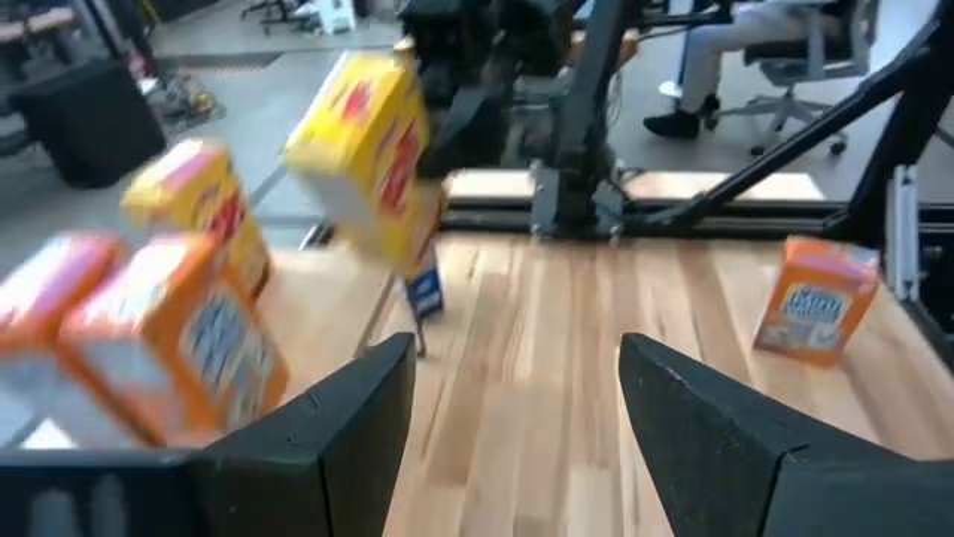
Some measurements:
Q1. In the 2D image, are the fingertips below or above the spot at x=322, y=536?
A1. The fingertips appear above the spot at x=322, y=536 in the 2D image.

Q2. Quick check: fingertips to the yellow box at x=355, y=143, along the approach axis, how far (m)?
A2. The forward offset of the yellow box at x=355, y=143 from the gripper's fingertips along the gripper's pointing direction is 0.147 m.

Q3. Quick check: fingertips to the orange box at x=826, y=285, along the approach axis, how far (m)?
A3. The forward offset of the orange box at x=826, y=285 from the gripper's fingertips along the gripper's pointing direction is 0.305 m.

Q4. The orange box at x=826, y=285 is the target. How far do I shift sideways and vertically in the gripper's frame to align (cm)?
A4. To line the gripper up with the orange box at x=826, y=285 in its own frame, it should move 30.0 cm right and 10.2 cm down.

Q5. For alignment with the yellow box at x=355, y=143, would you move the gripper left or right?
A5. Compared with the jaws, the yellow box at x=355, y=143 is off to the left.

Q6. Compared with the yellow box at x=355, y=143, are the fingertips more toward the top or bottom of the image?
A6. The fingertips are closer to the bottom edge than the yellow box at x=355, y=143.

